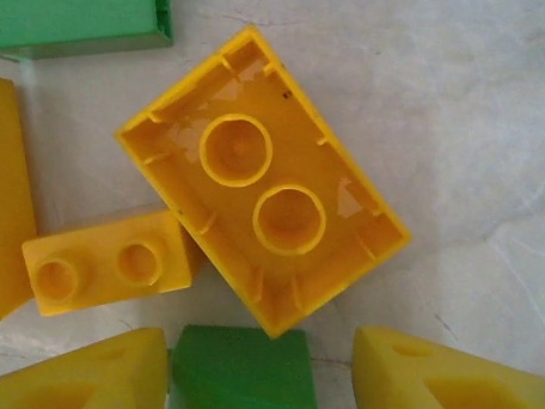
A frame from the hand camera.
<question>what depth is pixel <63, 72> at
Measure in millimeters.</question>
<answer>That's 102 millimeters.</answer>
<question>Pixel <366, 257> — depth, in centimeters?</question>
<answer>Pixel <366, 257> sits about 8.6 centimeters away.</answer>
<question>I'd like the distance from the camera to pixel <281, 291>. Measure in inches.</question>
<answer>Maybe 3.6 inches.</answer>
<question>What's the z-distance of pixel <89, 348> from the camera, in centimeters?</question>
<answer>Maybe 8.0 centimeters.</answer>
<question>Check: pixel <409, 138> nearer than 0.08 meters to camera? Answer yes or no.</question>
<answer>no</answer>
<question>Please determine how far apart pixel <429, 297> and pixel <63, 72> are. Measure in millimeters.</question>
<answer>I'd say 98 millimeters.</answer>
